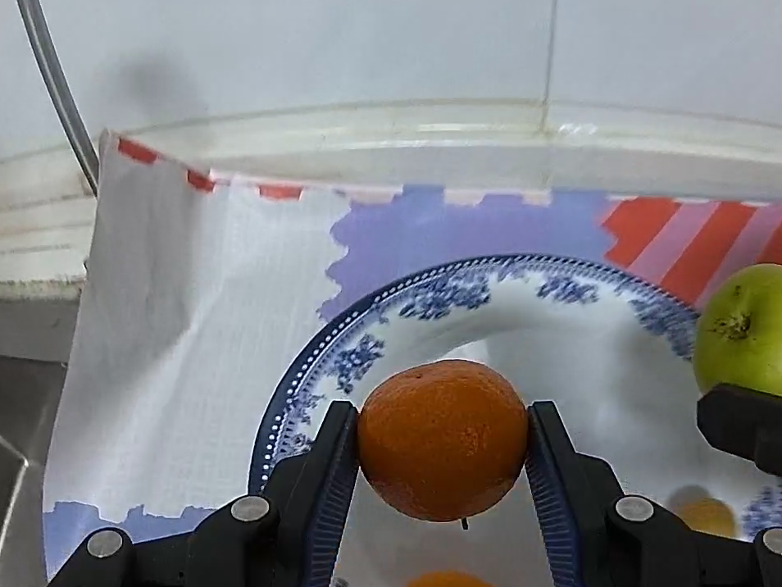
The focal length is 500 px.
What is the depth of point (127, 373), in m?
0.207
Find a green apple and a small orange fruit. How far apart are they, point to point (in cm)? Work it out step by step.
Green apple: pixel (772, 330), depth ≈ 11.2 cm
Small orange fruit: pixel (444, 430), depth ≈ 10.2 cm
Offset in the image plane ≈ 8.9 cm
Depth offset = 11.2 − 10.2 = 1.0 cm
Total distance = √(offset in the image plane² + depth offset²) = √(8.9² + 1.0²) = 9.0 cm
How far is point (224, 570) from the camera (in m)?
0.061
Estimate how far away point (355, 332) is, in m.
0.219
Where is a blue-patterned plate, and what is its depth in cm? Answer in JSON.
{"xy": [576, 334], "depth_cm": 22.4}
